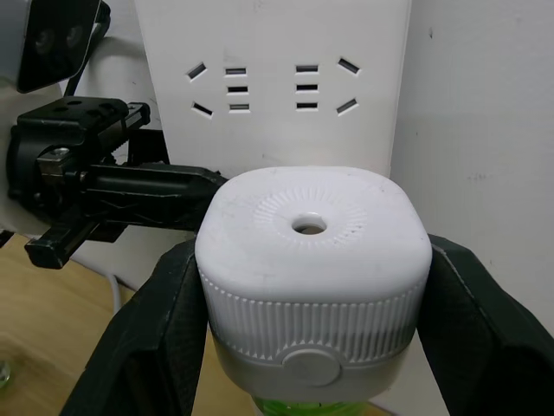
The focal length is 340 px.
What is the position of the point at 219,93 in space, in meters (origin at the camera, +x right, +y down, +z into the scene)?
(-0.020, -0.039, 0.114)

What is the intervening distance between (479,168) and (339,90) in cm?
9.2

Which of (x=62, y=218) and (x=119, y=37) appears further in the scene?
(x=119, y=37)

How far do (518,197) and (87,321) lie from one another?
0.393 metres

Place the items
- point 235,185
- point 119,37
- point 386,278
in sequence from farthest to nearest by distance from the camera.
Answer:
point 119,37 > point 235,185 > point 386,278

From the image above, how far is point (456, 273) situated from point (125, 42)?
0.715ft

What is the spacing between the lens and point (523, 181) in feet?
0.503

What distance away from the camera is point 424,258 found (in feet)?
0.241

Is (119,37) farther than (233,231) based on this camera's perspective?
Yes

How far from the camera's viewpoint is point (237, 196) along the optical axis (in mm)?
94

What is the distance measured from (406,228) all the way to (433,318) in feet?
0.074

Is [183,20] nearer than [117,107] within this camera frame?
Yes

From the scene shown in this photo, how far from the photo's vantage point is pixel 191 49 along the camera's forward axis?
107mm

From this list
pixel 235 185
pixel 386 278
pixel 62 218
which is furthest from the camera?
pixel 62 218

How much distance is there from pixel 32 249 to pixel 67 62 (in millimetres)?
69

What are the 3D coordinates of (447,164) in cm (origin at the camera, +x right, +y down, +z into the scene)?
(8.3, -2.1, 16.3)

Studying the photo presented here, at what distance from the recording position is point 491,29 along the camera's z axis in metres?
0.128

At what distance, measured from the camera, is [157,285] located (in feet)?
0.231

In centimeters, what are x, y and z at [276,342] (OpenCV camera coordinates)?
(0.0, 2.9, 7.3)

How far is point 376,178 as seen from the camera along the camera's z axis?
4.02 inches

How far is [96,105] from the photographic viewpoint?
0.139 m

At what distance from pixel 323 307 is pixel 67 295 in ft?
1.329

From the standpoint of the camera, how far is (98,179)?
12.6cm
